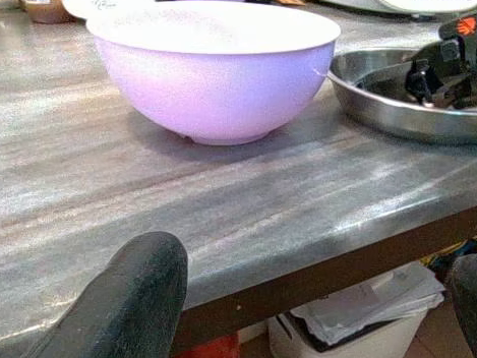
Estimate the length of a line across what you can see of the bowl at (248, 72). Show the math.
Actual span ≈ 12.0 cm
Edges: (108, 72), (326, 72)
Span in pixels = 326 - 108 = 218 px
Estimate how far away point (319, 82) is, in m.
0.24
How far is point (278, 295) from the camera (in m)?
0.20
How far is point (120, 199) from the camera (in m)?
0.20
